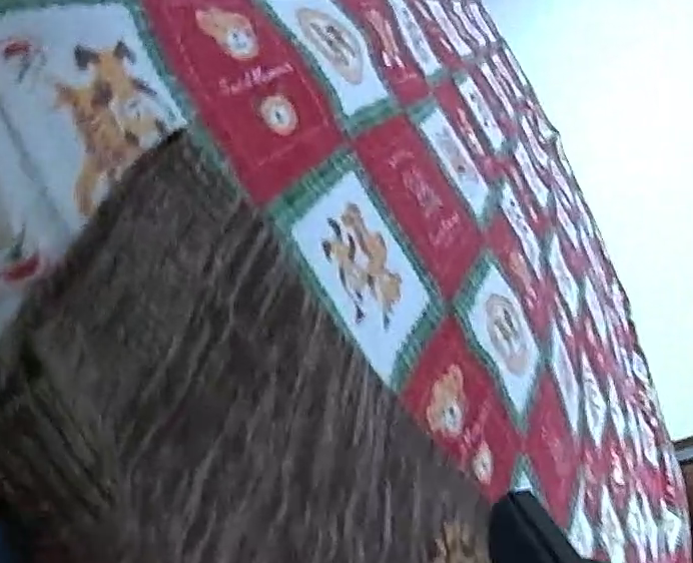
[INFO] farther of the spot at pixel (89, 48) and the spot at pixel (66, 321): the spot at pixel (89, 48)
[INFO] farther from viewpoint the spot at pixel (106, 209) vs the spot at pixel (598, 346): the spot at pixel (598, 346)
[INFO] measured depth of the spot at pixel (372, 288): 26 centimeters
